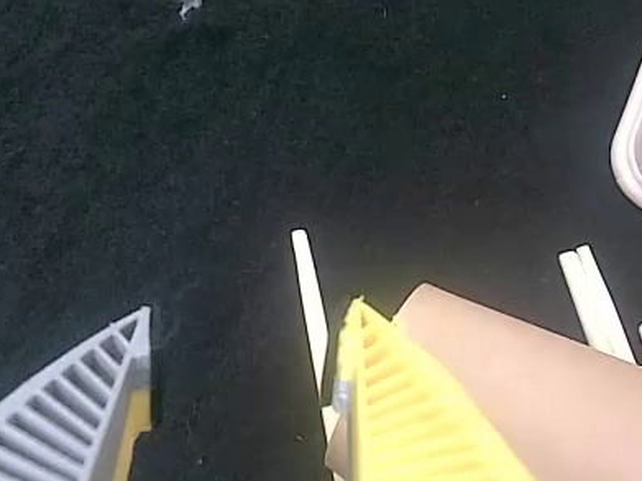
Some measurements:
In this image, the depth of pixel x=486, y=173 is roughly 24.3cm.
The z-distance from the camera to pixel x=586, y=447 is 15.3cm.
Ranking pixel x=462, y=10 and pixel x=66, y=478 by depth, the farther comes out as pixel x=462, y=10.
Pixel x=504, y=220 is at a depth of 23.9cm.
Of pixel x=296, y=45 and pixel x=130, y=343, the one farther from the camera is pixel x=296, y=45.
